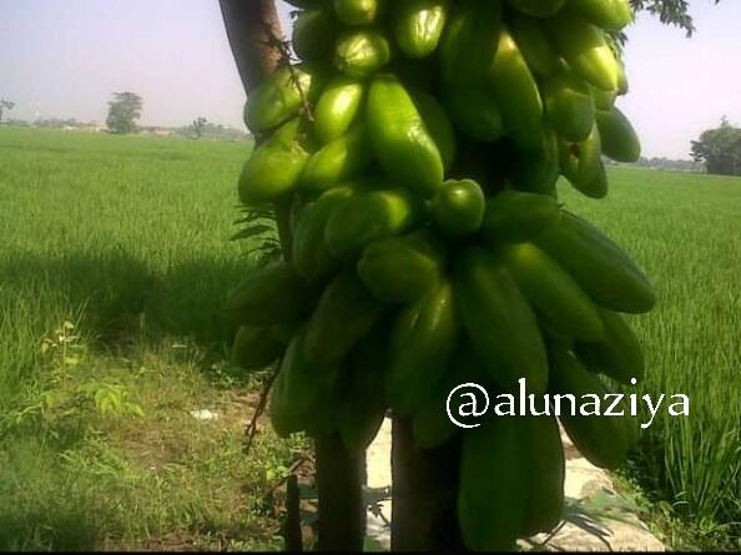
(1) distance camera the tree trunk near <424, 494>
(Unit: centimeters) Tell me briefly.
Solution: The tree trunk near <424, 494> is at a depth of 65.9 cm.
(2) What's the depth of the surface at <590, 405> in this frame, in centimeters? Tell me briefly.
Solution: The camera is separated from the surface at <590, 405> by 68.4 cm.
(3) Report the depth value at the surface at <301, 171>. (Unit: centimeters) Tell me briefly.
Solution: The distance between the lens and the surface at <301, 171> is 68.5 cm.
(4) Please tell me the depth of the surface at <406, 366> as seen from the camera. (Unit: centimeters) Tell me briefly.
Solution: The z-distance from the camera to the surface at <406, 366> is 63.7 cm.
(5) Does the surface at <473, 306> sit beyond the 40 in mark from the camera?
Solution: No
